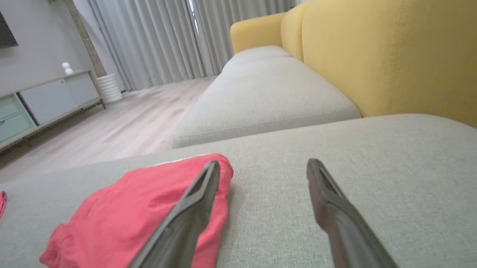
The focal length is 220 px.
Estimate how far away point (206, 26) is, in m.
3.25
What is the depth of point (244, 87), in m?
0.83
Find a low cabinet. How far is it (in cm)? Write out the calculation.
Location: (35, 101)
Endpoints: (22, 89), (40, 129)
Apparent size = sqrt((40 - 22)^2 + (129 - 89)^2) = 44 px
Physical size ≈ 36.1 cm
Distance from the camera = focal length * physical size / apparent size = 220 * 36.1 / 44 = 180.5 cm
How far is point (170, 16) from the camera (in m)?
3.18
